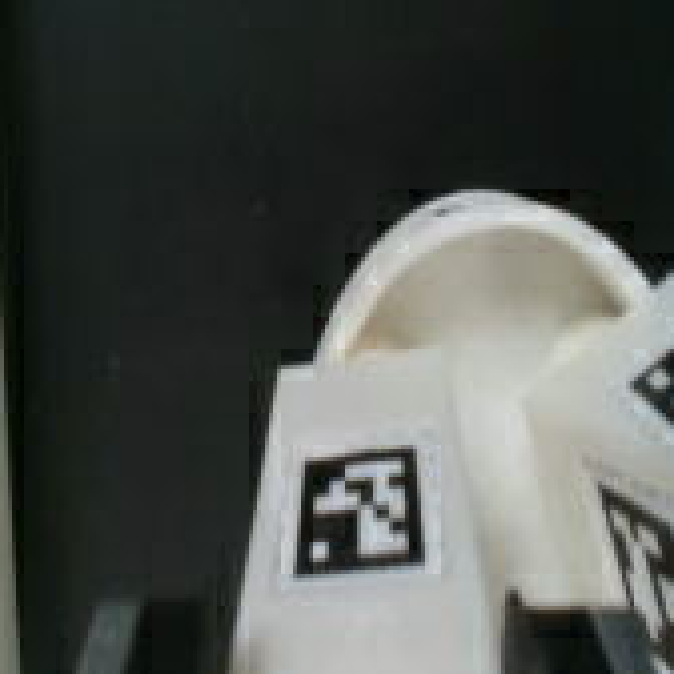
Along the optical axis, point (122, 515) is offset behind point (567, 322) by 3.8 cm.
From where the picture was taken, point (583, 146) is about 16.8 cm away.
distance from point (114, 491) to point (122, 515) is roughly 0.5 cm
By my estimate, point (114, 491) is 18.2 cm from the camera.
In this image, the depth of point (66, 222) is roughly 17.5 cm.
Point (583, 170) has a depth from the camera of 16.9 cm.
The photo places point (391, 190) at a depth of 17.1 cm.
